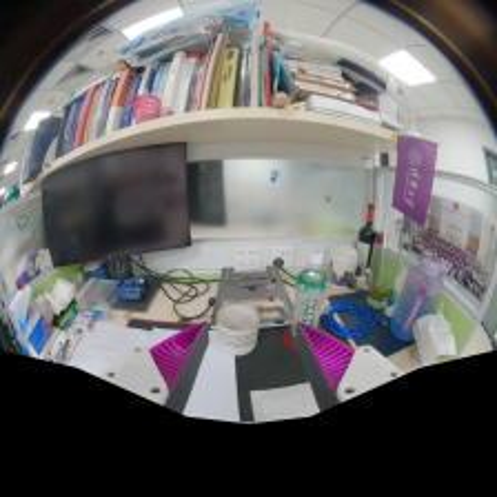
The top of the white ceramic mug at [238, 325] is 87 millimetres above the work surface.
